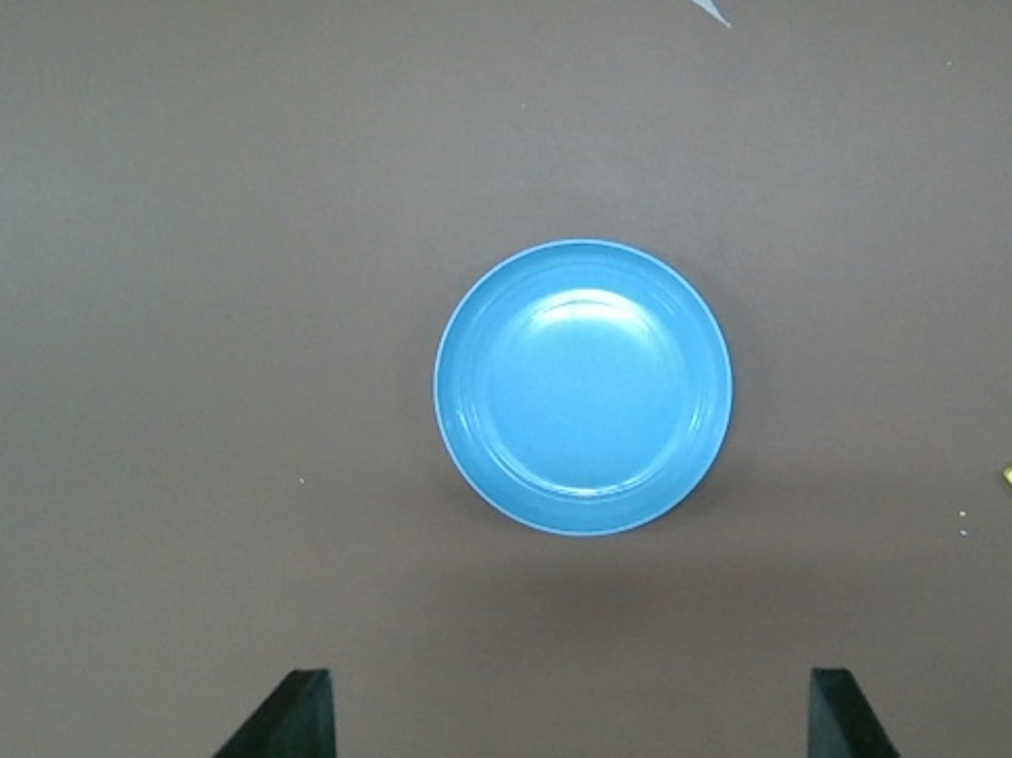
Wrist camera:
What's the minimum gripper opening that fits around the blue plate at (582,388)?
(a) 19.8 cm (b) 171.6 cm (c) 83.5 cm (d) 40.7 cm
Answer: (a)
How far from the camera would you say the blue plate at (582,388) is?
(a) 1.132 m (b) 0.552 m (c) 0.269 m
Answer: (b)
